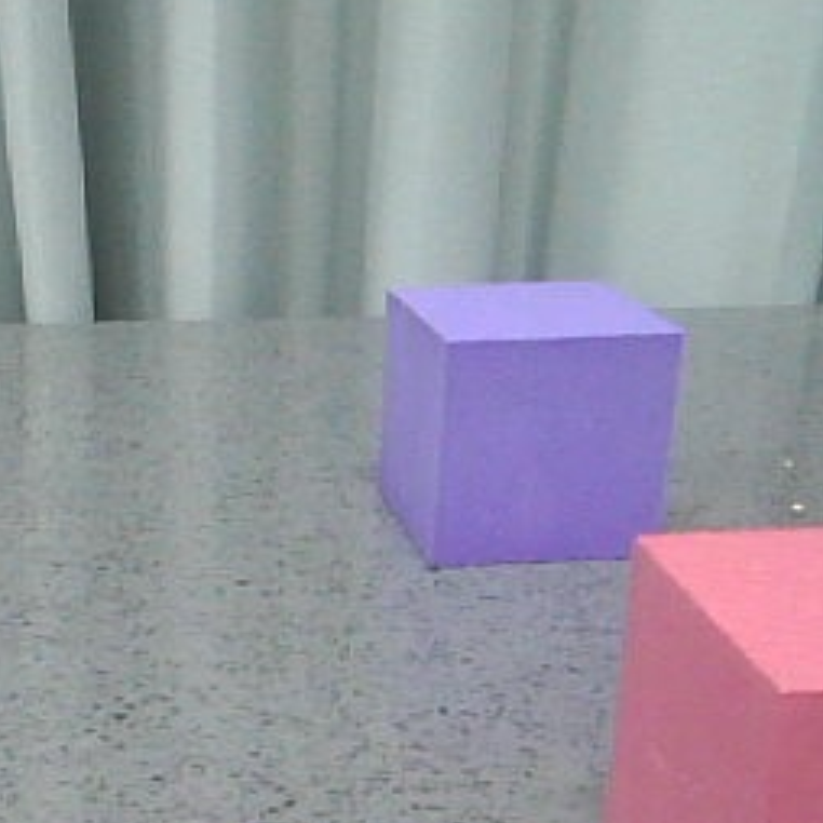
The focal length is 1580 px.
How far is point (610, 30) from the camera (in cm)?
64.8
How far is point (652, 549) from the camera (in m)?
0.264
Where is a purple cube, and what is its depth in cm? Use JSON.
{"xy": [533, 390], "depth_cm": 39.0}
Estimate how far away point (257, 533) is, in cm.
43.0
